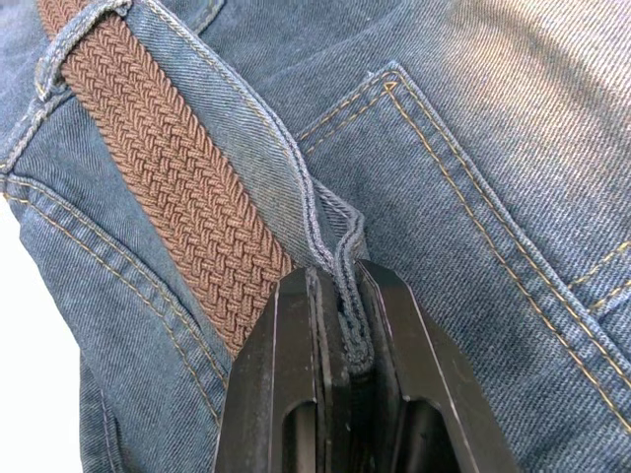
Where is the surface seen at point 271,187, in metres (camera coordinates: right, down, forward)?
(-0.011, -0.012, 0.105)

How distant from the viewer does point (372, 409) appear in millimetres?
69

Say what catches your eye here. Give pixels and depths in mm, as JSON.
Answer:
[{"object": "belt", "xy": [187, 187], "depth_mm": 115}]

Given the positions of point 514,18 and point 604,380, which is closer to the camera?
point 604,380

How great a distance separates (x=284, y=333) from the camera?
6.6cm

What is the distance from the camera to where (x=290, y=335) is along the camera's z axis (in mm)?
66

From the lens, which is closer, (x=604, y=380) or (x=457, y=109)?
(x=604, y=380)

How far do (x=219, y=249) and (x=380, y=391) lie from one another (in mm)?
59

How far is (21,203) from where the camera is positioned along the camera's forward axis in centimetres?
14.6

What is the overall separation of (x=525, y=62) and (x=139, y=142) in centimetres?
11.6

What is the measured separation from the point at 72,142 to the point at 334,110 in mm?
98

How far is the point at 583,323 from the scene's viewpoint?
83mm

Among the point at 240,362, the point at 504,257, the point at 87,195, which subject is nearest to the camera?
the point at 240,362

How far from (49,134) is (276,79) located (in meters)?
0.088

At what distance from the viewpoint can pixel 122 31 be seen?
0.134m

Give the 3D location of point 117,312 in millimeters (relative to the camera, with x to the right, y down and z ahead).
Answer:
(-63, 26, 125)

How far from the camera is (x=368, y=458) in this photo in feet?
0.228

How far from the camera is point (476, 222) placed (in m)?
0.097
